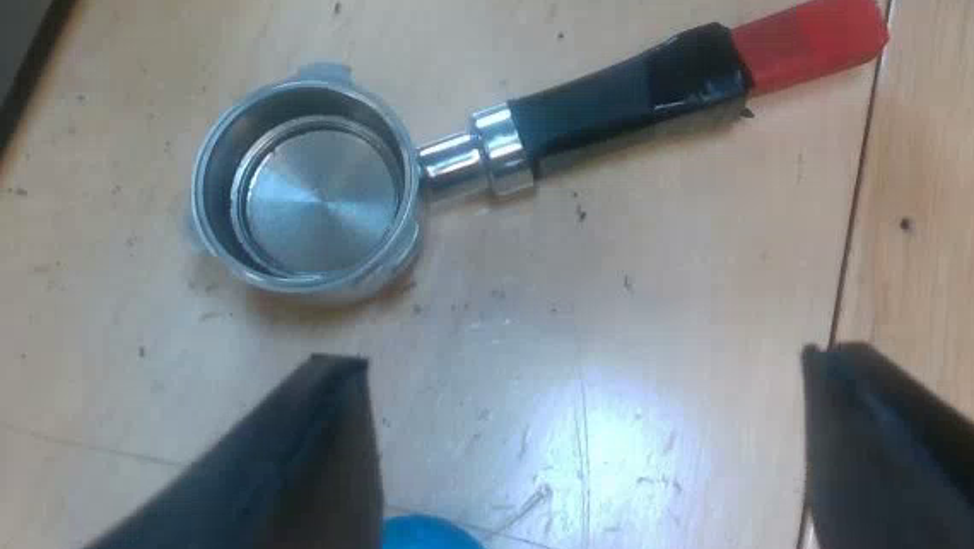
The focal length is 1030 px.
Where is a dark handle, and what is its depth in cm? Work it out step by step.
Location: (689, 74)
Endpoints: (519, 132), (739, 57)
Span in pixels = sqrt((739 - 519)^2 + (132 - 57)^2) = 232 px
Physical span: about 6.9 cm
Depth = focal length * physical span / span in pixels = 1030 * 6.9 / 232 = 30.6 cm
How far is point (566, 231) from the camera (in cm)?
31.4
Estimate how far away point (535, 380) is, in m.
0.298
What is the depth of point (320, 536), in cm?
9.8
